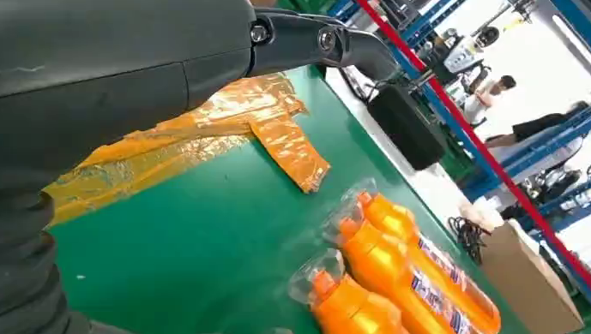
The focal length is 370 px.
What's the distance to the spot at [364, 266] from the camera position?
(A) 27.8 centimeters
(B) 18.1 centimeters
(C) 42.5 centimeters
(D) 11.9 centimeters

(C) 42.5 centimeters

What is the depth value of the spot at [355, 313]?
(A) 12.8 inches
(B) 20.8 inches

(A) 12.8 inches

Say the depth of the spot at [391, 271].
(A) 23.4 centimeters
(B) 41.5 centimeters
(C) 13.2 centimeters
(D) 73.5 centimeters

(B) 41.5 centimeters

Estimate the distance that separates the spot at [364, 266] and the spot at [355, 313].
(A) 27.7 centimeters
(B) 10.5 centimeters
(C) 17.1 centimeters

(B) 10.5 centimeters

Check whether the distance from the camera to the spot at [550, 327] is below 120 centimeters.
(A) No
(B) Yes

(B) Yes

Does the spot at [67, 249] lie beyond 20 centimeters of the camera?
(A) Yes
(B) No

(A) Yes

